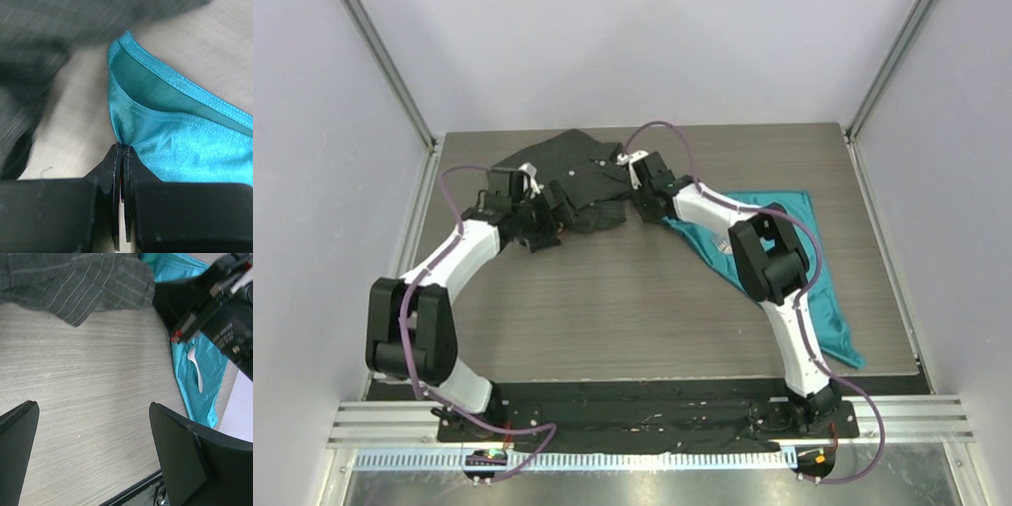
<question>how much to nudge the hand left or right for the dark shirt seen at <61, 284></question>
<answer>About 26 millimeters to the left.</answer>
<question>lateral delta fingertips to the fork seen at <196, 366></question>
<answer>Estimate: 228 millimeters to the right.</answer>
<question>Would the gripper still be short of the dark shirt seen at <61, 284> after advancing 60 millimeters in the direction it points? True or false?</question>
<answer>True</answer>
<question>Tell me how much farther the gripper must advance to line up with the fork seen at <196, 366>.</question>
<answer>Roughly 240 millimeters.</answer>
